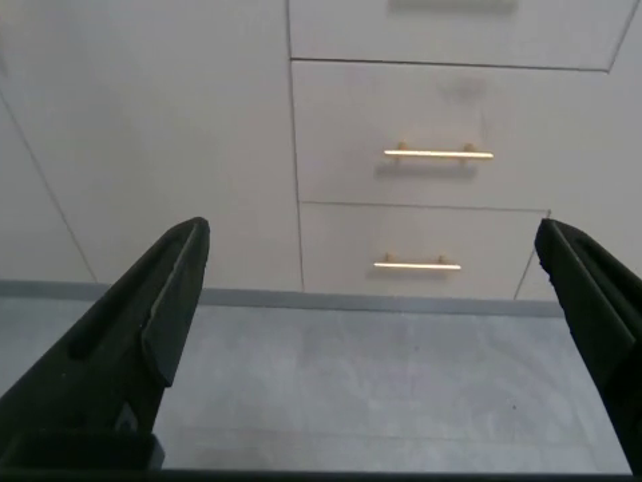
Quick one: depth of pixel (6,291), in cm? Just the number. 95.9
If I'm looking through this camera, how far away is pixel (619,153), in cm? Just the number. 64.3
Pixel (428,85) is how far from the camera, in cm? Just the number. 58.4
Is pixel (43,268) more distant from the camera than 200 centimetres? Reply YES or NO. NO
